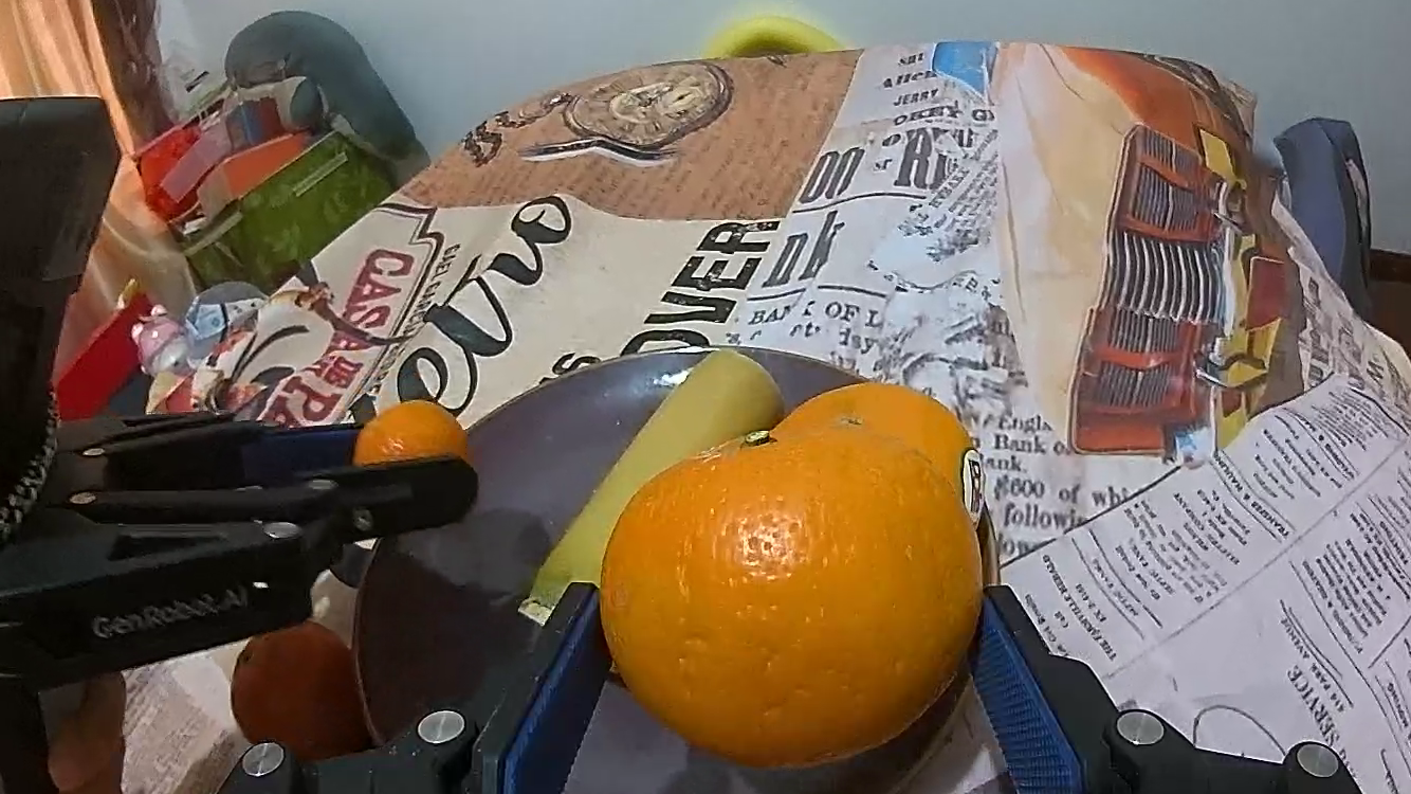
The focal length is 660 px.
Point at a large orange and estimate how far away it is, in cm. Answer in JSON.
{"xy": [795, 594], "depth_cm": 8.9}
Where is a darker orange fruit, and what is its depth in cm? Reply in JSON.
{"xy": [296, 688], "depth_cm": 14.2}
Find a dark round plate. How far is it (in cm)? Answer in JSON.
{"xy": [455, 583], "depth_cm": 19.2}
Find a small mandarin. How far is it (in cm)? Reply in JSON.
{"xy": [410, 432], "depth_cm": 15.9}
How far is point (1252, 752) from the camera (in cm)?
11.9
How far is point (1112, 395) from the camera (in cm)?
21.2
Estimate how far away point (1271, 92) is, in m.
0.881
